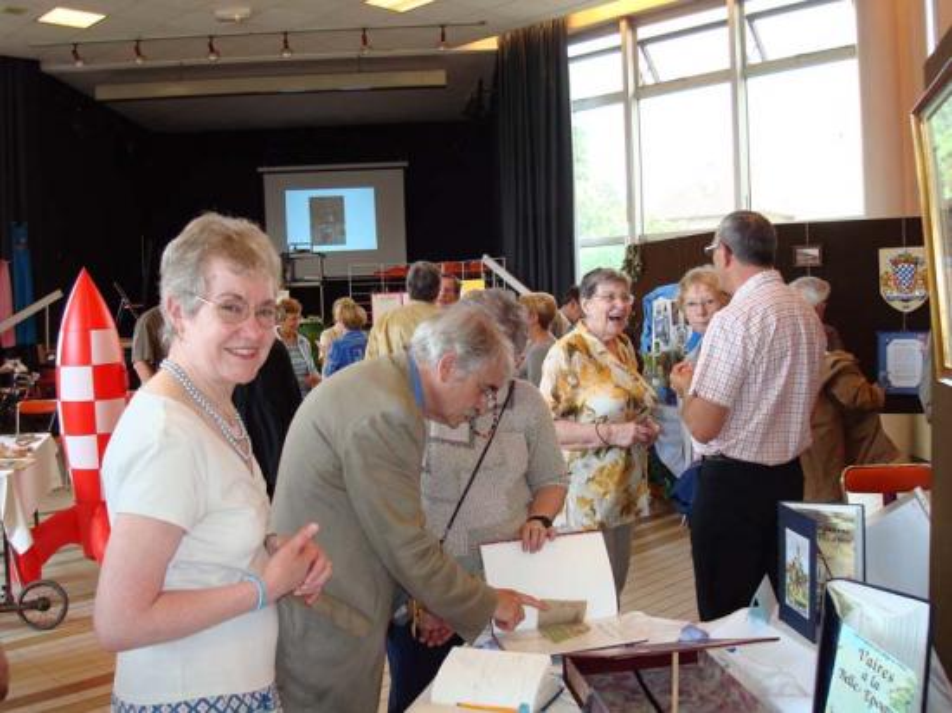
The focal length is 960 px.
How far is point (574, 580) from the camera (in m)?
1.854
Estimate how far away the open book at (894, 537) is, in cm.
171.7
